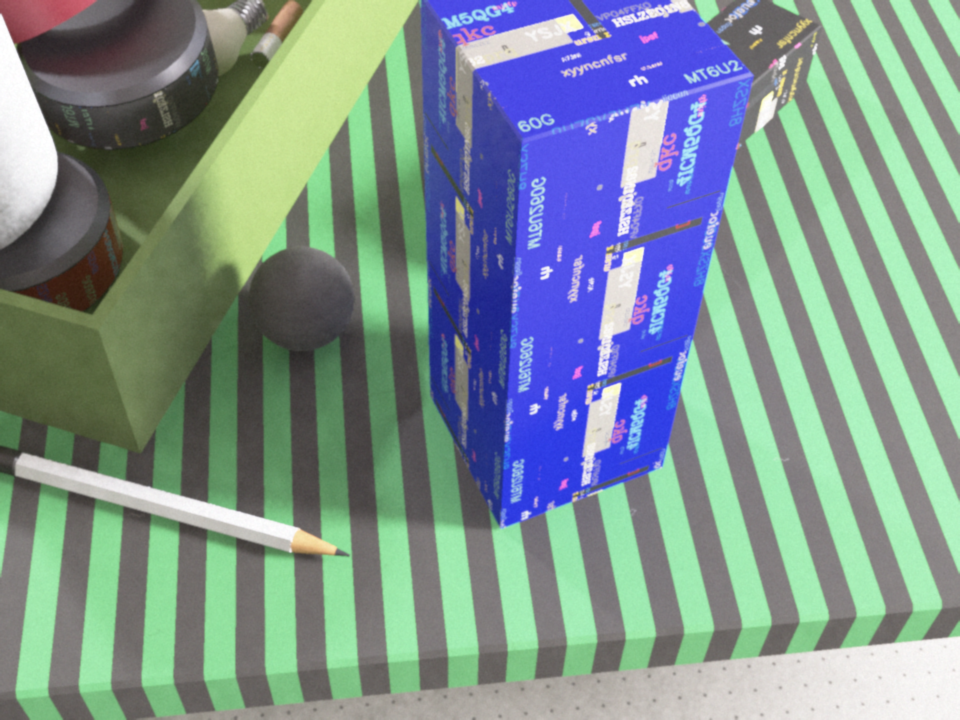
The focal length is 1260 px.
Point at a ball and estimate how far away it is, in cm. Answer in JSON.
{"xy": [301, 298], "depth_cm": 49.5}
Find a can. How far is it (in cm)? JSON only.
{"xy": [122, 72], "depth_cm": 54.6}
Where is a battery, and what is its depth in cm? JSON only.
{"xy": [276, 34], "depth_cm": 63.8}
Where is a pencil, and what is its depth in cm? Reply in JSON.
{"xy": [163, 503], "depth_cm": 46.8}
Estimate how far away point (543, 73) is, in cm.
34.1
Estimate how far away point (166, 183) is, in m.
0.58
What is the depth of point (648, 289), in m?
0.40
